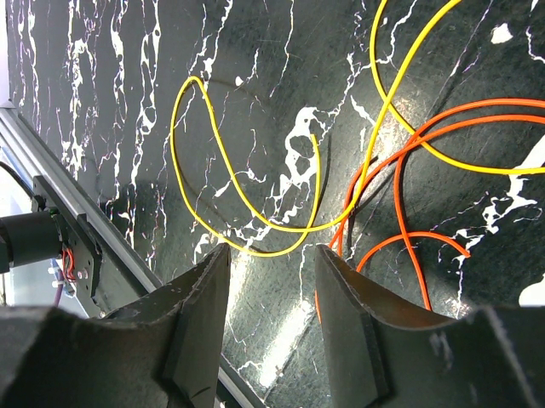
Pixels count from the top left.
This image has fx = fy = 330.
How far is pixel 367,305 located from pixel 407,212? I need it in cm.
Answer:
Roughly 8.5cm
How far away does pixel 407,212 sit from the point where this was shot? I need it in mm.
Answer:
Roughly 153mm
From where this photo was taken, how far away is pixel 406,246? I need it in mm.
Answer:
Roughly 154mm
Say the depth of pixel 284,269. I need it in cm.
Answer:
Roughly 20.7cm
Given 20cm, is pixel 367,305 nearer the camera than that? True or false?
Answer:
True
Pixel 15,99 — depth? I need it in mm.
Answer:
Roughly 501mm
